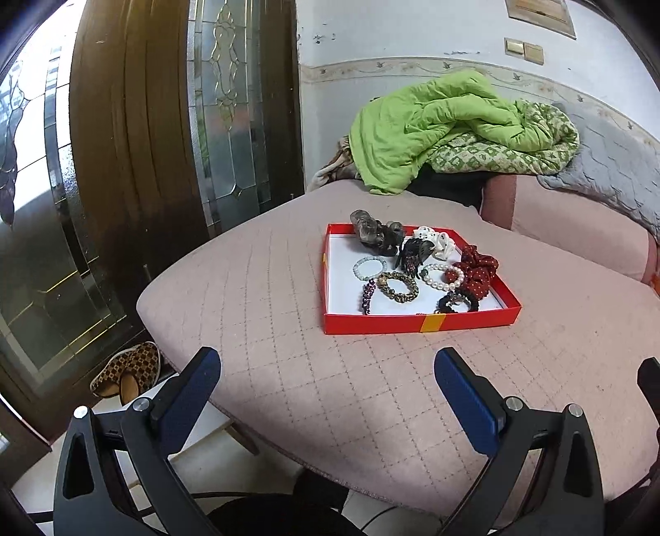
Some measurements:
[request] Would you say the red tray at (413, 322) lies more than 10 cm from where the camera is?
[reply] Yep.
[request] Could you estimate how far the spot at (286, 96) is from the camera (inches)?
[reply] 37.6 in.
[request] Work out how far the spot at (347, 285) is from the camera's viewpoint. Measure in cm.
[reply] 34.9 cm.
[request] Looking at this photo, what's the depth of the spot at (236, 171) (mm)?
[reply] 903 mm.
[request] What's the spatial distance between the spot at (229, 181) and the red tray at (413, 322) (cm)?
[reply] 89.0 cm.
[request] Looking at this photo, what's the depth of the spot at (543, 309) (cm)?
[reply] 29.9 cm.
